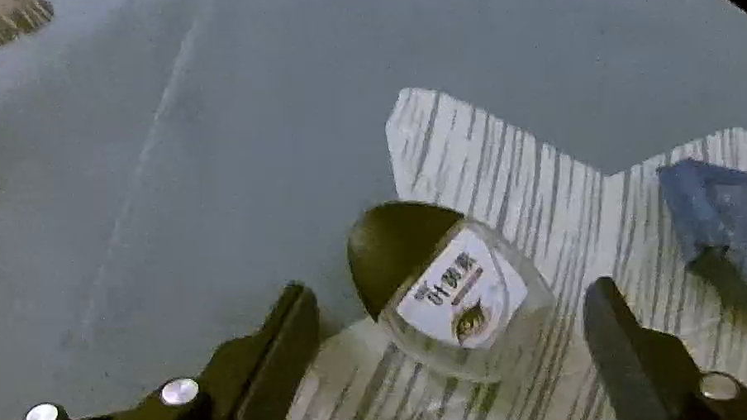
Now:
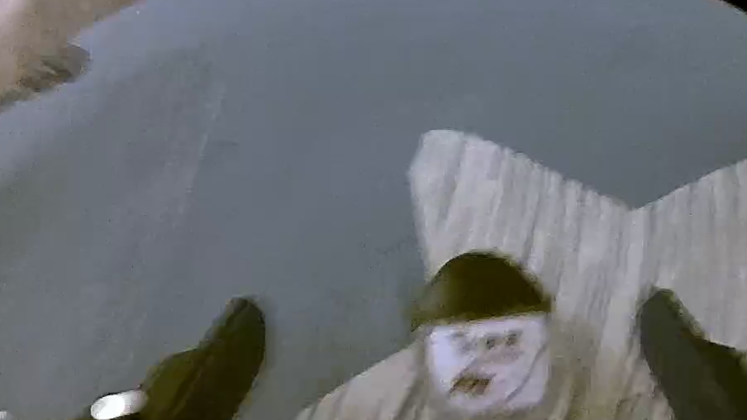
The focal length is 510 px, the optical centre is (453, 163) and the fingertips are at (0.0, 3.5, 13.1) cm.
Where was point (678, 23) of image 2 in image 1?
out of view
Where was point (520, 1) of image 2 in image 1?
out of view
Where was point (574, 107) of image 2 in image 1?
[550, 72]
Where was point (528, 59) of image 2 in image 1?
[505, 23]
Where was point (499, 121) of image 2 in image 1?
[474, 84]
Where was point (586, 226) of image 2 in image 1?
[561, 191]
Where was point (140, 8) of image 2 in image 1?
out of view
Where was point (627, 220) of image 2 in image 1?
[602, 186]
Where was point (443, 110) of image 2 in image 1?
[419, 69]
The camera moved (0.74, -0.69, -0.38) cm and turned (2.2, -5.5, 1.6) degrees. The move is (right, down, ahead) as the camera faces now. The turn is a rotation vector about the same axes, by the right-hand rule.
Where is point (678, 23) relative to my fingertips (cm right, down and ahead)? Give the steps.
Same point in image 1: out of view, so can't triangulate
Estimated depth ≈ 22.6 cm
Right of the camera ≈ 11.0 cm
Down from the camera ≈ -6.8 cm
Offset = (right, down, depth) - fingertips = (11.0, -6.8, 22.6) - (0.0, 3.5, 13.1) = (11.0, -10.3, 9.5) cm
Is that point where the fingertips would close? no
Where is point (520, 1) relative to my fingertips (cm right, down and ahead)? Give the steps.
Same point in image 1: out of view, so can't triangulate
Estimated depth ≈ 22.1 cm
Right of the camera ≈ 3.1 cm
Down from the camera ≈ -7.3 cm
Offset = (right, down, depth) - fingertips = (3.1, -7.3, 22.1) - (0.0, 3.5, 13.1) = (3.1, -10.8, 9.0) cm
Is that point where the fingertips would close? no
